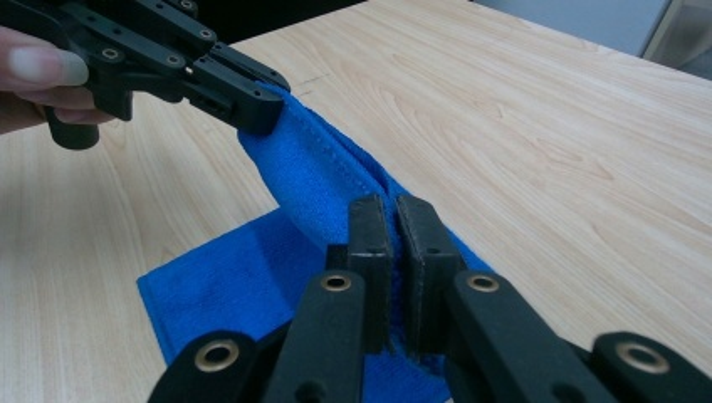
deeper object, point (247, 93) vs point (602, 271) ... point (602, 271)
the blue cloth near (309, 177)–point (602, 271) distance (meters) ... 0.180
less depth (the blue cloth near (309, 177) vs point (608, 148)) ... blue cloth near (309, 177)
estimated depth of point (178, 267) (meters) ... 0.223
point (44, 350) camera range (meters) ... 0.201
